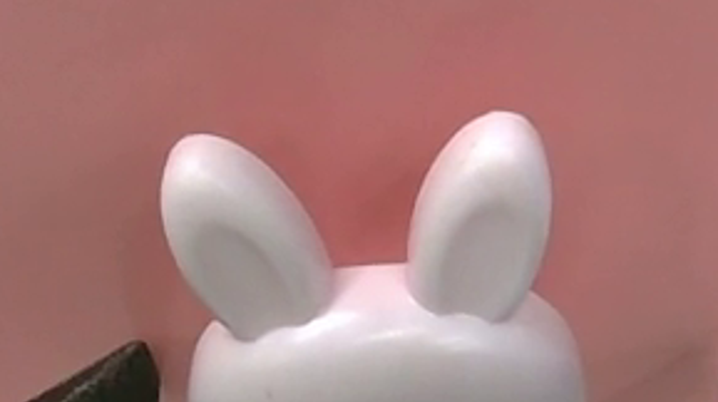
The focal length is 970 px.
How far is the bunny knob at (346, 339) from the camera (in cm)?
13.2
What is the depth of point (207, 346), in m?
0.131
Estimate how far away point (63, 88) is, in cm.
11.8
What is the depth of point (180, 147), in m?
0.110
